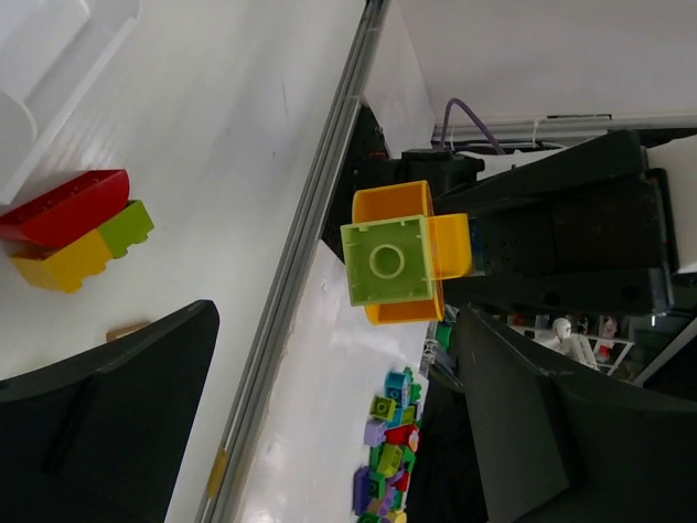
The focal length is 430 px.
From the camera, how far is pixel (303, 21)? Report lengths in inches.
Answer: Approx. 17.0 inches.
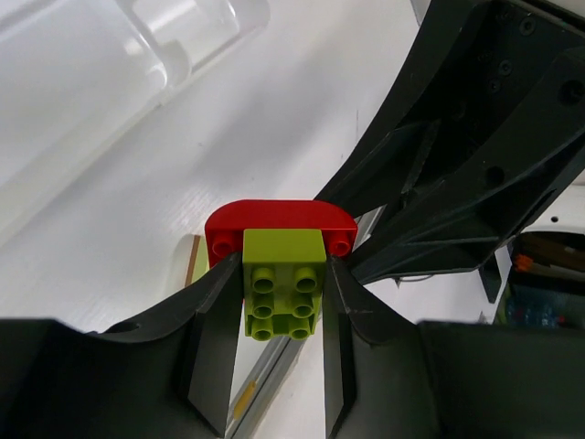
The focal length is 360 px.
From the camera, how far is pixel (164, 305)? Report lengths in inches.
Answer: Approx. 3.6 inches.
